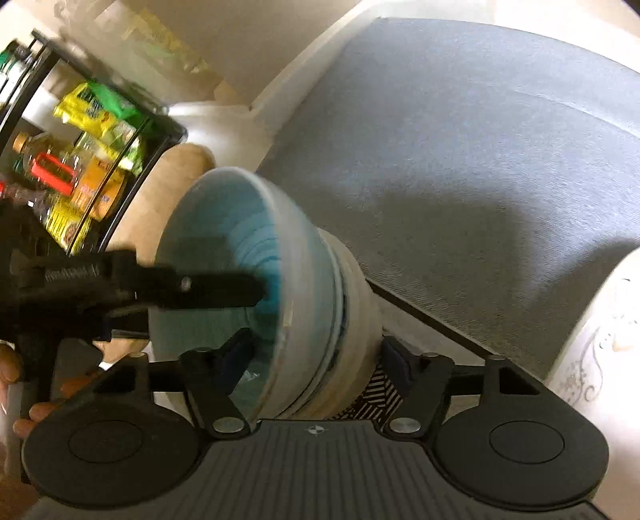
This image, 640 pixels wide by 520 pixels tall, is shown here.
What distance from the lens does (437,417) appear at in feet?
0.209

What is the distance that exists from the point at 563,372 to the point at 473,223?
10.5 centimetres

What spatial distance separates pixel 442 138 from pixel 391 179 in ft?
0.183

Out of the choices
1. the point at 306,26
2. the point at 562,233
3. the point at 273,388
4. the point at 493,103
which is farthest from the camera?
the point at 306,26

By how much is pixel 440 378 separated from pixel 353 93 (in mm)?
293

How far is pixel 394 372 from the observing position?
10.4 cm

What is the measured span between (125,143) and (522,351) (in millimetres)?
587

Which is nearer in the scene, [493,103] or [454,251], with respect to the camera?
[454,251]

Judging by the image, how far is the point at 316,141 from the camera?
27.4cm

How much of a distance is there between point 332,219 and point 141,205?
1.136ft

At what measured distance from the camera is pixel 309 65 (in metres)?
0.277

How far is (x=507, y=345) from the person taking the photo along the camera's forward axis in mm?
134

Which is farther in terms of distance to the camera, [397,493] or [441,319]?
[441,319]

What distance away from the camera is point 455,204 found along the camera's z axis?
181mm

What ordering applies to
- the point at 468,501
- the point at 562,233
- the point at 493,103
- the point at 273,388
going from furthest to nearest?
the point at 493,103, the point at 562,233, the point at 273,388, the point at 468,501

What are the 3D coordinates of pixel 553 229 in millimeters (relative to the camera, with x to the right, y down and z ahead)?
(144, -24, 140)

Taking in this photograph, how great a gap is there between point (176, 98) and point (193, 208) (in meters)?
0.370

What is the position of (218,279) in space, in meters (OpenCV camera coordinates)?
(-0.045, 0.005, 0.137)

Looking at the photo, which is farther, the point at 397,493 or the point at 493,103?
the point at 493,103

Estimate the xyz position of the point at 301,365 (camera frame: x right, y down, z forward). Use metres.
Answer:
(-0.005, 0.031, 0.095)

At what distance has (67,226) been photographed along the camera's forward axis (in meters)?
0.397

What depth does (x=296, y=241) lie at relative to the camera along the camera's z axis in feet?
0.316

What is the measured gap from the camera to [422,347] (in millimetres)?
158
